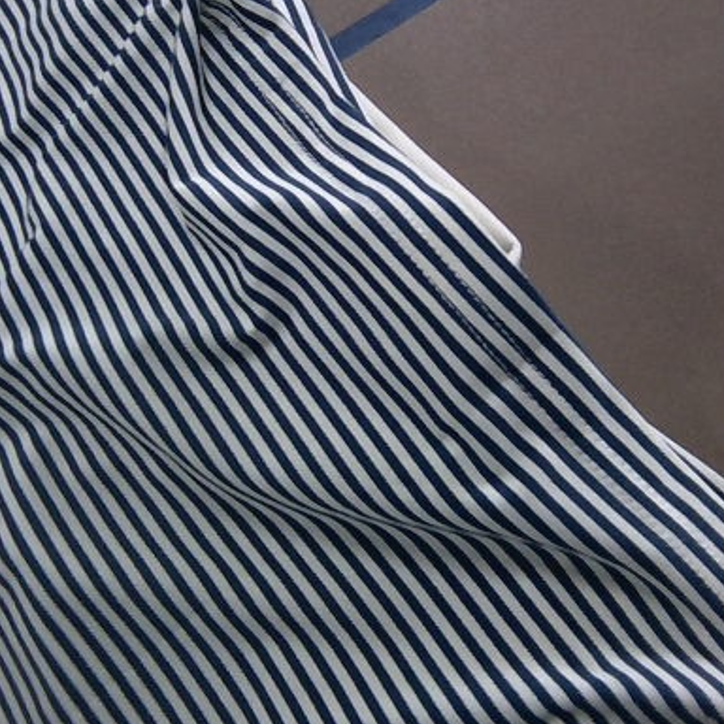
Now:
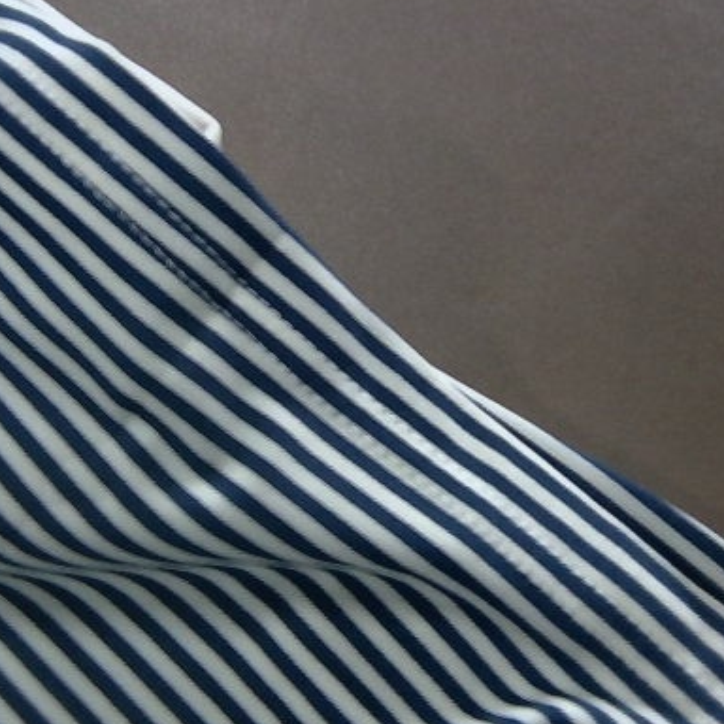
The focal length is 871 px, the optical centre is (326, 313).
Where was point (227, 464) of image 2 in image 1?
[506, 476]
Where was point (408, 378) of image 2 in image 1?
[633, 434]
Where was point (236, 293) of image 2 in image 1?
[524, 367]
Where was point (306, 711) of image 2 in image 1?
[540, 639]
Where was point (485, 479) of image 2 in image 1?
[681, 510]
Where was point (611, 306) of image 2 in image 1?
out of view
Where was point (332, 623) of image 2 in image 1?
[563, 586]
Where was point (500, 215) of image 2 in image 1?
[718, 318]
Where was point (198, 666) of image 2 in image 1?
[472, 598]
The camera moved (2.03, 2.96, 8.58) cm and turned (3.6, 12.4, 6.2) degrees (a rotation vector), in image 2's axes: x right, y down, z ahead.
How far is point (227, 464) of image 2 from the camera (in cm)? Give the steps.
Match in image 1: (506, 476)
Lens distortion: small
Corrected for the turn = (506, 476) rotated by (-3.6, -12.4, -6.2) degrees = (336, 519)
Parallax in x = 336 - 227 = 109 px
Pixels from centre = 336 - 326 = 10 px
Depth = (focal length * move right - pixels from centre * move ahead) / parallax = (871 * 2.03 - 10 * 8.58) / 109 = (1768.13 - 85.8) / 109 = 1682.33 / 109 = 15.4 cm
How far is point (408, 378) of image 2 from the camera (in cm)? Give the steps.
Match in image 1: (633, 434)
Lens distortion: small
Corrected for the turn = (633, 434) rotated by (-3.6, -12.4, -6.2) degrees = (449, 460)
Parallax in y = 460 - 378 = 82 px
Pixels from centre = 460 - 313 = 147 px
Depth = (focal length * move down - pixels from centre * move ahead) / parallax = (871 * 2.96 - 147 * 8.58) / 82 = (2578.16 - 1261.26) / 82 = 1316.9 / 82 = 16.1 cm
